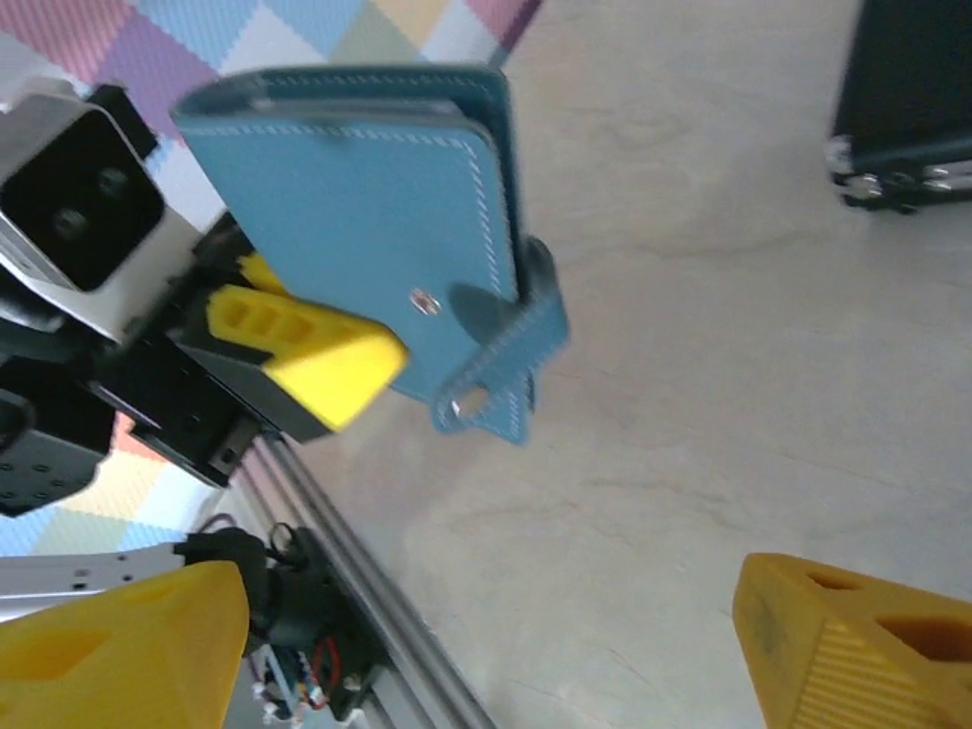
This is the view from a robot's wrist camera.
Q1. Is my end effector aligned on the teal folding wallet inside 27 mm?
A1. No.

Q2. Give me the in-plane correction for aiming the gripper at the black case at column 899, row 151. Use millimetres. A rough figure will do.
A2. 223 to the right, 36 up

Q3. How far is the teal folding wallet from where the picture was taken? Use millimetres. A rough figure will do.
A3. 123

